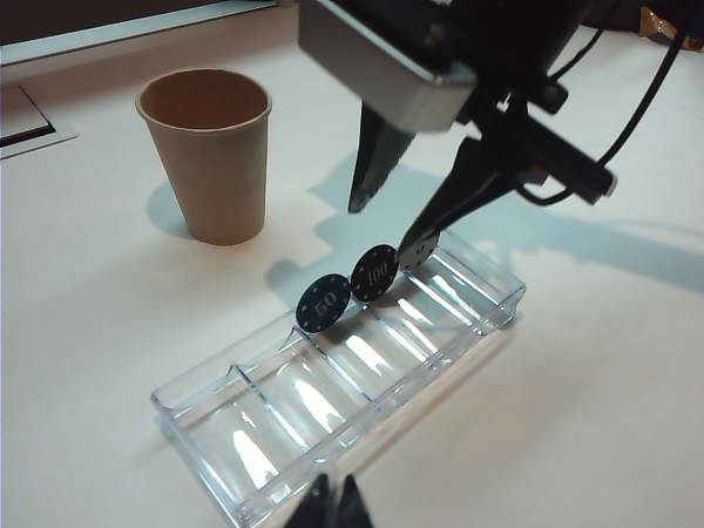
i need the depth for the blue chip at [323, 304]
Reply in plain English.

The camera is separated from the blue chip at [323, 304] by 29.9 cm.

Along the approach vector, what's the offset from the TCP to the cup at [209, 153]? Reply in plain English.

To be level with the cup at [209, 153], the gripper must still advance 22.7 cm.

if the hand moves 21 cm straight ahead, does it still fall short of the tray at [224, 440]
Answer yes or no.

no

How far left or right of the fingertips is the cup at [209, 153]? Reply in plain English.

With respect to the gripper tips, the lateral displacement of the cup at [209, 153] is 9.0 cm left.

Should the jaws be shifted right to match up with the blue chip at [323, 304]? Answer yes or no.

no

How far laterally do the gripper fingers have to travel to be aligned with the tray at [224, 440]? Reply in plain English.

The left/right gap between the gripper fingers and the tray at [224, 440] measures 7.1 cm left.

